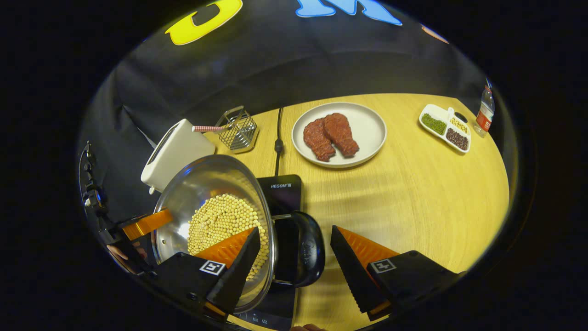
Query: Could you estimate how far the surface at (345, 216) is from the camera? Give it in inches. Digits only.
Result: 8.5
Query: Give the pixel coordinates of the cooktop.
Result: (285, 195)
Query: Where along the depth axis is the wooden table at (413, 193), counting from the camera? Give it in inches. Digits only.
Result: 7.4
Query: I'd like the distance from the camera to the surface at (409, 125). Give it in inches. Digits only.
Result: 10.5
